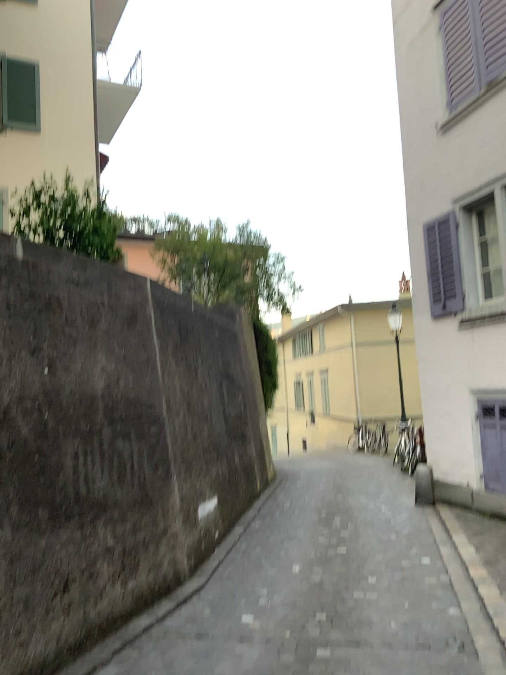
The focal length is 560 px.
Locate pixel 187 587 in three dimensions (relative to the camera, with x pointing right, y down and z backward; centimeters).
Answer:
(-56, 213, -474)

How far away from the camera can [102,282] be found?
4.45m

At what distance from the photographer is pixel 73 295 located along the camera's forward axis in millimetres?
4113

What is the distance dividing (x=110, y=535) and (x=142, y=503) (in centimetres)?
55

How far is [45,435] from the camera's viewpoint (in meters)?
3.55

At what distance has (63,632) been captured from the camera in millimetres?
3381

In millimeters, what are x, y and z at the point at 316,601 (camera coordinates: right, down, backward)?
(476, 2031, -4293)

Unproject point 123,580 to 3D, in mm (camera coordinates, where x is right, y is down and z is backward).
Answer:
(-945, 1774, -4074)

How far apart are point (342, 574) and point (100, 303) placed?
10.1 feet

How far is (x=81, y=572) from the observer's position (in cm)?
365

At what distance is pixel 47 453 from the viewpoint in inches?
139

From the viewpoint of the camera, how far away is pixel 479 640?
3611 millimetres

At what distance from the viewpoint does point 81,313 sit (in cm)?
417

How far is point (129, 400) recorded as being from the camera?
4.60 meters
